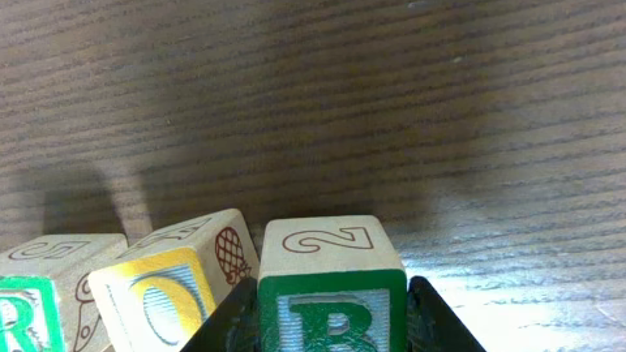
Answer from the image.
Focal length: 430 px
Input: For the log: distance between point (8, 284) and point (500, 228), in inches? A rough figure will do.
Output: About 5 in.
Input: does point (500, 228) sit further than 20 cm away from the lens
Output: no
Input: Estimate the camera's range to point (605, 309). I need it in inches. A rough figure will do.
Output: It's about 4 in away.
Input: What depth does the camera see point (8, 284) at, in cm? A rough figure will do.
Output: Its depth is about 11 cm.
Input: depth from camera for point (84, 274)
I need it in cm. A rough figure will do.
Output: It's 11 cm away.
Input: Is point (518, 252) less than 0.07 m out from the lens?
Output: no
